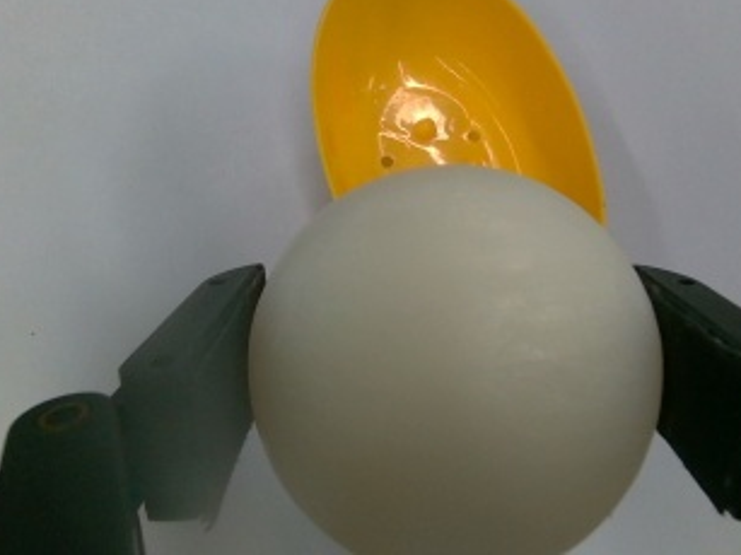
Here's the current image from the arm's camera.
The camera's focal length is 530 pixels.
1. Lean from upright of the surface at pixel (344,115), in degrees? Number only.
27
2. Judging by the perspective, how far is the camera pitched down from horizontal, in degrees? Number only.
84
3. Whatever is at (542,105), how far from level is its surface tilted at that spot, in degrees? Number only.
63
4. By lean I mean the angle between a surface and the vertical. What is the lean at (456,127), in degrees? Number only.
79
